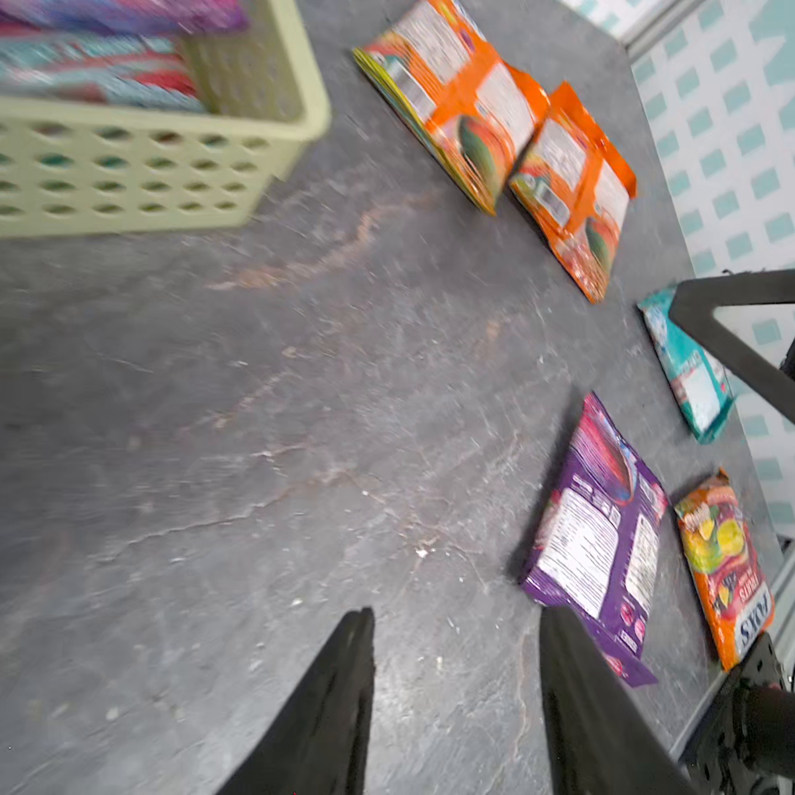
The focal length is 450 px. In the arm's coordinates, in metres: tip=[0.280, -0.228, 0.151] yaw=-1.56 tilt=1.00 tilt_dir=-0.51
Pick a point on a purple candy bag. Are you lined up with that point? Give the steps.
Purple candy bag: pixel (592, 561)
Spot straight below the gripper: (260, 599)
Offset right in the image ≈ 0.214 m
Offset up in the image ≈ 0.015 m
Image right, in the arm's axes = (cos(yaw), sin(yaw)) = (cos(-1.56), sin(-1.56)) = (0.011, -1.000)
Image up, in the arm's axes = (-sin(yaw), cos(yaw)) = (1.000, 0.011)
Move = offset right * image right + offset up * image up = 0.214 * (0.011, -1.000) + 0.015 * (1.000, 0.011) = (0.017, -0.214) m
New position = tip + move = (0.280, -0.228) + (0.017, -0.214) = (0.297, -0.442) m
Length of the move = sqrt(0.017^2 + (-0.214)^2) = 0.215 m
Lined up (within 0.02 m)? 0.215 >= 0.02, so no
